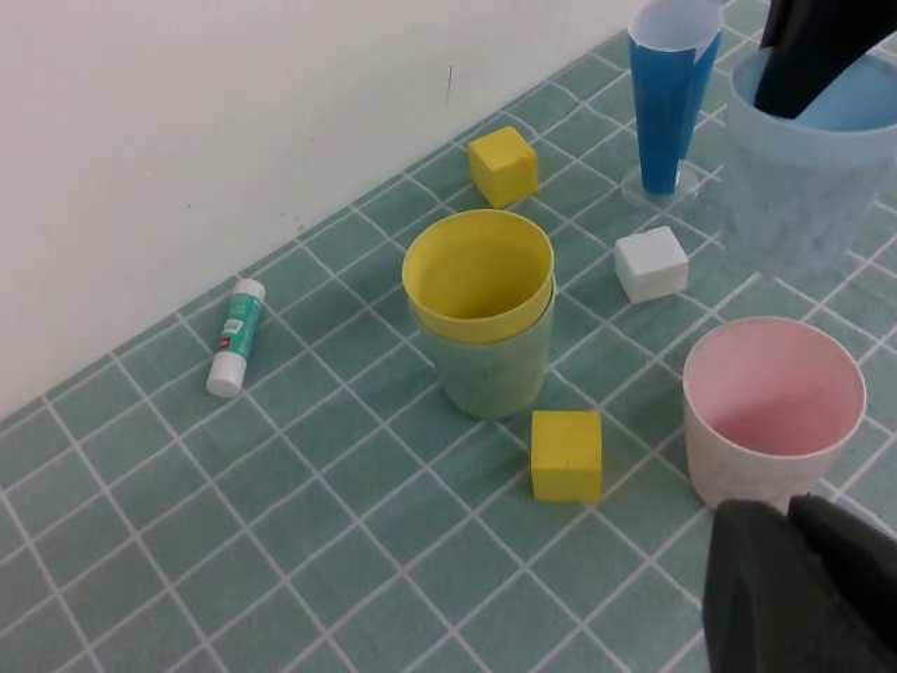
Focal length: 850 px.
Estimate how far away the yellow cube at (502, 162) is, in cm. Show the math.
Real size ≈ 5.0 cm
Opposite edges: (490, 133), (518, 199)
Apparent size = √((518 − 490)² + (199 − 133)²) = 72 px
Distance from the camera = focal length × real size / apparent size = 850 × 5.0 / 72 = 59.0 cm
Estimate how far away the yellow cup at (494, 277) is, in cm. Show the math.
Real size ≈ 7.7 cm
Opposite edges: (402, 277), (551, 277)
Apparent size = 551 − 402 = 149 px
Distance from the camera = focal length × real size / apparent size = 850 × 7.7 / 149 = 43.9 cm
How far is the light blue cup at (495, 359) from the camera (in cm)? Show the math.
Real size ≈ 6.2 cm
Opposite edges: (435, 366), (548, 353)
Apparent size = √((548 − 435)² + (366 − 353)²) = 114 px
Distance from the camera = focal length × real size / apparent size = 850 × 6.2 / 114 = 46.2 cm
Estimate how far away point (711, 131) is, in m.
0.639
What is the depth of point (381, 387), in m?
0.526
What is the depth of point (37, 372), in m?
0.547
